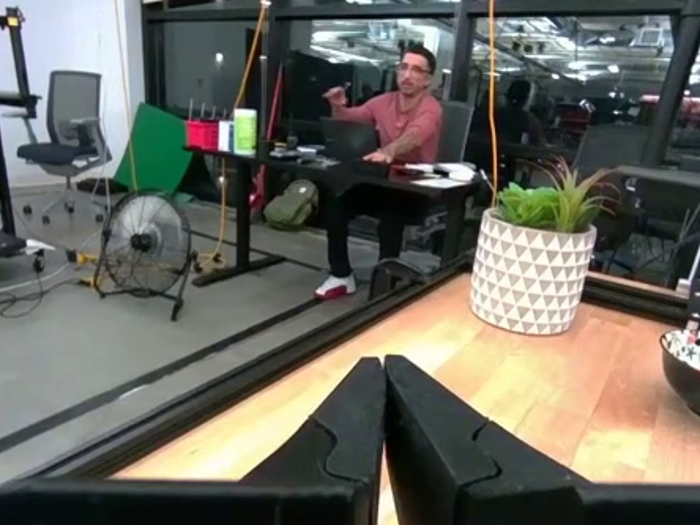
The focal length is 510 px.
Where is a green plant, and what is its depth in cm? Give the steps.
Location: (558, 207)
Edge pixels: (509, 187), (602, 202)
Size in pixels = √((602 - 509)² + (202 - 187)²) = 94 px
True size ≈ 10.8 cm
Depth = focal length · true size / size in pixels = 510 · 10.8 / 94 = 58.6 cm
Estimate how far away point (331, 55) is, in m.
3.503
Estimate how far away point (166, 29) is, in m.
3.975
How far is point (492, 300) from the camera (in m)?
0.618
